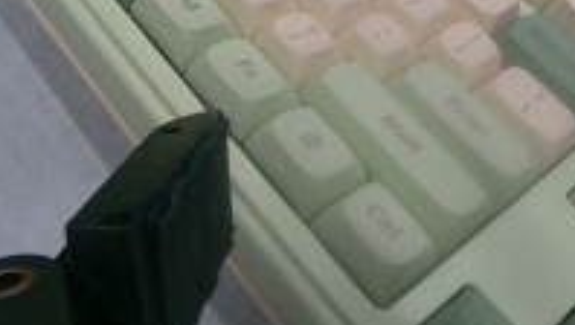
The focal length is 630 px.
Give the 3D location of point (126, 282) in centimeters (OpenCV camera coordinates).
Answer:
(-1.7, 1.3, 7.0)

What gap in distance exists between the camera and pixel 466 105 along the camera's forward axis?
150mm

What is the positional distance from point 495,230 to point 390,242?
2.9cm

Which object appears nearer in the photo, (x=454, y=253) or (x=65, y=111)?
(x=454, y=253)

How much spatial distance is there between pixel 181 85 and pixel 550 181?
91 millimetres

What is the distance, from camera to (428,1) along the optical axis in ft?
0.552

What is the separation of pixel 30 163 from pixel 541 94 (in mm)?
125

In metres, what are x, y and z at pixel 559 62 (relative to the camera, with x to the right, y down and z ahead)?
(0.073, -0.027, 0.161)

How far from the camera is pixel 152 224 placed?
0.071 m

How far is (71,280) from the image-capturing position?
2.81 inches

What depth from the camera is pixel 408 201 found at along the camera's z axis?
0.136m

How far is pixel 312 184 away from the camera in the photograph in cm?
13.3

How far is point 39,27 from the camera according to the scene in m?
0.177

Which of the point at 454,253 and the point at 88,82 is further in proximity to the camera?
the point at 88,82

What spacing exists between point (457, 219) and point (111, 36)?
9.0 cm

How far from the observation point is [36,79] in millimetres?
167

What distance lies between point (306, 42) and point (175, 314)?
0.298 ft

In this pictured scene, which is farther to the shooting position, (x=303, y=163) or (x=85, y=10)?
(x=85, y=10)

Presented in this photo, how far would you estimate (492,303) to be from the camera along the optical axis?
12.7 centimetres

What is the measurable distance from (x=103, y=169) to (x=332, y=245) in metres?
0.060

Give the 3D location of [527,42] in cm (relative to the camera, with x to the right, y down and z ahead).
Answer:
(6.5, -3.3, 16.4)
